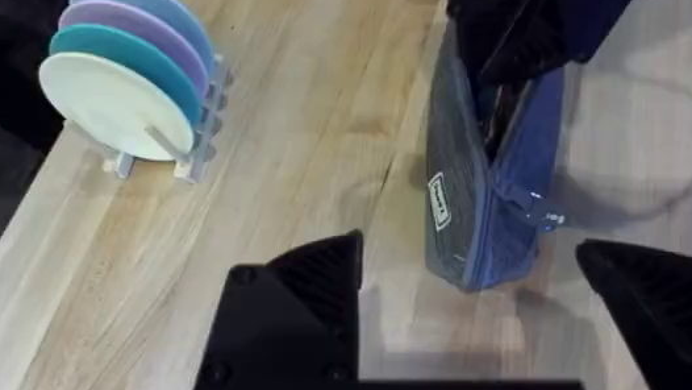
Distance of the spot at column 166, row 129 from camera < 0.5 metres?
yep
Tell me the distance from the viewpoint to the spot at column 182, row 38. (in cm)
Maybe 37.2 centimetres.
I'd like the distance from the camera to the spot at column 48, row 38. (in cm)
The depth is 175.8 centimetres.
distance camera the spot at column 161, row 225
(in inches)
Looks like 16.1 inches.
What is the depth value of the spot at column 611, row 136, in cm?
Somewhere near 37.5 centimetres.
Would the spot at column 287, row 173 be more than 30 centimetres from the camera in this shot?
yep
